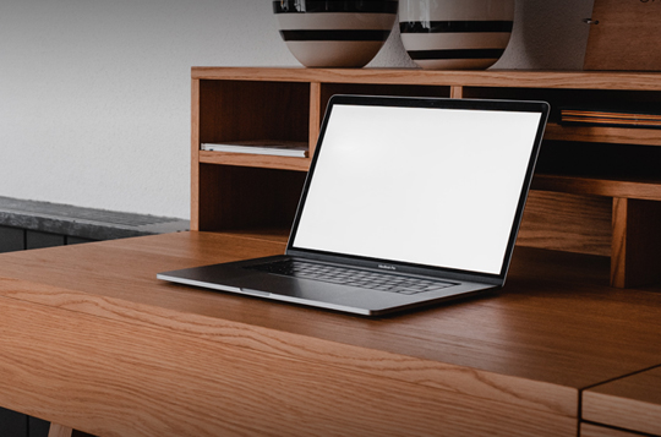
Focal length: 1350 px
Operator: Identify the one closer to the camera: the laptop keyboard at (351, 277) or the white paper on shelf at (258, 149).
Robot: laptop keyboard
Operator: Grasp planning: width of the laptop at (399, 206) in m?
Robot: 0.29
Operator: Find which of the shelf compartment at (252, 112) and the laptop screen bezel at (425, 104) lies farther from the camera.
Robot: shelf compartment
